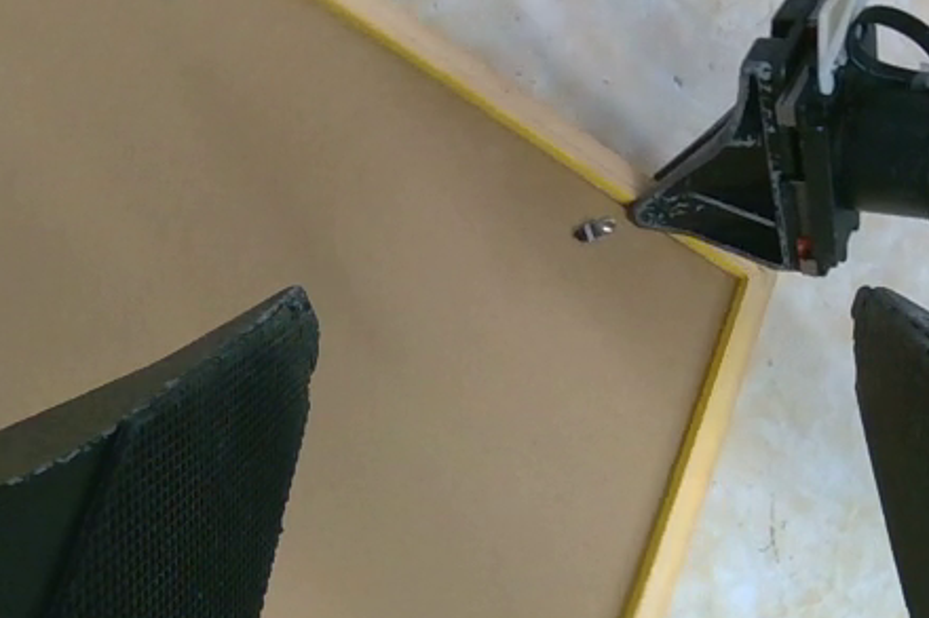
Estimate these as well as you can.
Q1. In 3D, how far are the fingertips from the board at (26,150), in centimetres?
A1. The board at (26,150) is 26.5 cm away.

